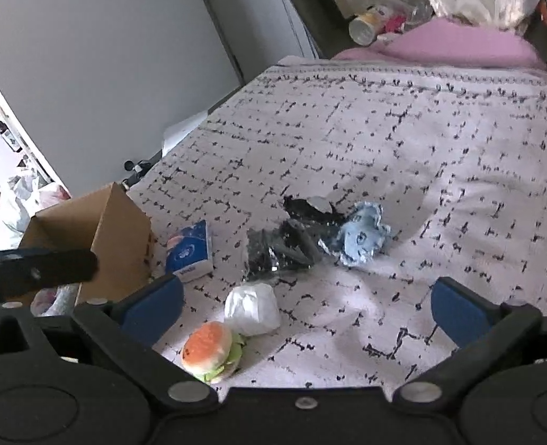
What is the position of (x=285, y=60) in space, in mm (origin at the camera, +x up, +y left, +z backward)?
(312, -20, -718)

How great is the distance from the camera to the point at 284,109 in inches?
22.53

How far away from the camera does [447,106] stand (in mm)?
433

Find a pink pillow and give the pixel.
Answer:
[459,46]

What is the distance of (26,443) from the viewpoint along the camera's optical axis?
4.2 cm

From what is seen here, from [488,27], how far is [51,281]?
698 mm

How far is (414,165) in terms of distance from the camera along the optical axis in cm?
39.6

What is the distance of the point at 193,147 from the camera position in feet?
1.98

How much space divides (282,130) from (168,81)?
3.815 ft

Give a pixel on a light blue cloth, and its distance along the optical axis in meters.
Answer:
[363,233], 0.332 meters

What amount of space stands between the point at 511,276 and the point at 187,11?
5.283 feet

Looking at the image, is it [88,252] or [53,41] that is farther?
[53,41]

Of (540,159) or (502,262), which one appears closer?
(502,262)

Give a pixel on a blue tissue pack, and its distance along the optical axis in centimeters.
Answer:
(188,252), 41.1 centimeters

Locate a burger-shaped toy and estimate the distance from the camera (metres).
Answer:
(213, 350), 0.287 metres

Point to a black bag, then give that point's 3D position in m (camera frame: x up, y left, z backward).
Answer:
(278,250), at (-0.025, -0.004, -0.356)

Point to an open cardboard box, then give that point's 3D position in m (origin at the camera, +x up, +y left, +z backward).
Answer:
(105,236), at (-0.017, 0.173, -0.382)

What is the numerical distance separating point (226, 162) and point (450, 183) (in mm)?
307

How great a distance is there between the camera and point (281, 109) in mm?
574

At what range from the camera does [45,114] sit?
1219mm

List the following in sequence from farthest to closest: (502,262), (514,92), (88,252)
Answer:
1. (514,92)
2. (502,262)
3. (88,252)

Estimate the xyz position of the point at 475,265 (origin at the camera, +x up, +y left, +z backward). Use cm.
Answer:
(-3.5, -15.1, -27.0)

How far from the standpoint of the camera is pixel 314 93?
1.848ft
